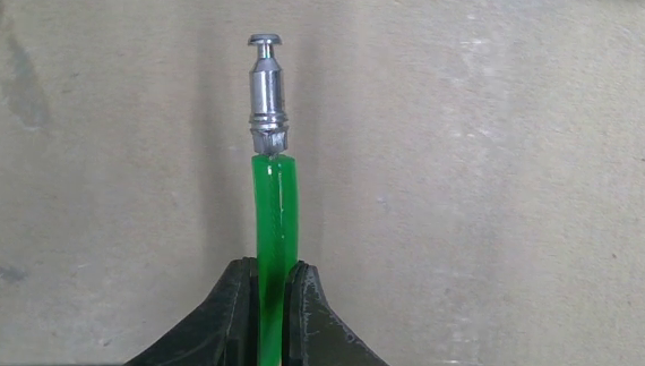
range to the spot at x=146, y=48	174 mm
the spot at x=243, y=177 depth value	178 mm
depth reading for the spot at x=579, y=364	195 mm
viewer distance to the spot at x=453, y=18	189 mm
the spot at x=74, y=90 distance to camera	171 mm
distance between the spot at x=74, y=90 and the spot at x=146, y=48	30 mm
